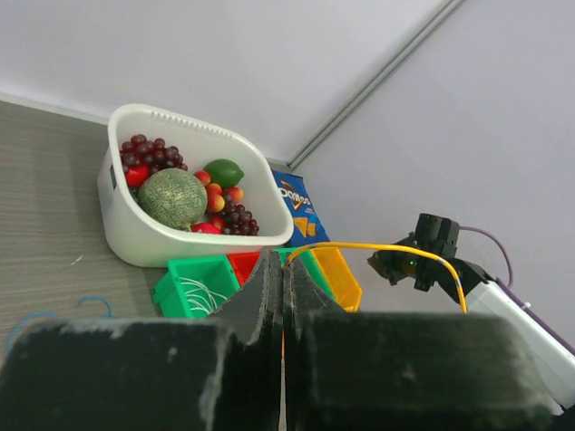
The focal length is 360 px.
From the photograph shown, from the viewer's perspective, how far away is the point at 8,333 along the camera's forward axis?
437mm

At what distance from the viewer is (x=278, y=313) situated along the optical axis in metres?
0.087

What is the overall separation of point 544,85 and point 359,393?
37.68 inches

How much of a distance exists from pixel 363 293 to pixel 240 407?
3.315ft

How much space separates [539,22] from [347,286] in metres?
0.733

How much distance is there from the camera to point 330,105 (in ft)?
3.467

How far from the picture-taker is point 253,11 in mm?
714

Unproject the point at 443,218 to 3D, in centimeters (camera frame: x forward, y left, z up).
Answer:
(61.2, -27.0, -0.6)

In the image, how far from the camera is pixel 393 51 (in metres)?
0.972

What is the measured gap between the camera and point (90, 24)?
2.015 ft

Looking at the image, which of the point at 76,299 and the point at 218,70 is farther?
the point at 218,70

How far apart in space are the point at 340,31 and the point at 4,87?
2.304 feet

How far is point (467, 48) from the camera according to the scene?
0.870 metres

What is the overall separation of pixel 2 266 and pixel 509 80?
1.023 meters

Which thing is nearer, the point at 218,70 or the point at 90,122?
the point at 90,122

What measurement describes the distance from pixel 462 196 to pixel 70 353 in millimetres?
934

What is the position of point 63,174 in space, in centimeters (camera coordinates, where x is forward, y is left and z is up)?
(61.9, 39.1, 7.2)

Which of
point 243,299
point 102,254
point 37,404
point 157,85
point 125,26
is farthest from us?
point 157,85

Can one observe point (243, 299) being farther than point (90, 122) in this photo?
No

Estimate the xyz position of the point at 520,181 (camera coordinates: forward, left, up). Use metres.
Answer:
(0.774, -0.512, 0.075)

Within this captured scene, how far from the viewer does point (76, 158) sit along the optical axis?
0.654m

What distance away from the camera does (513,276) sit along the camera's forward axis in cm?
77.0

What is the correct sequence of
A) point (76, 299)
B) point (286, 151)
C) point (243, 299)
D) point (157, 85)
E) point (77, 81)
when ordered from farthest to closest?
point (286, 151)
point (157, 85)
point (77, 81)
point (76, 299)
point (243, 299)
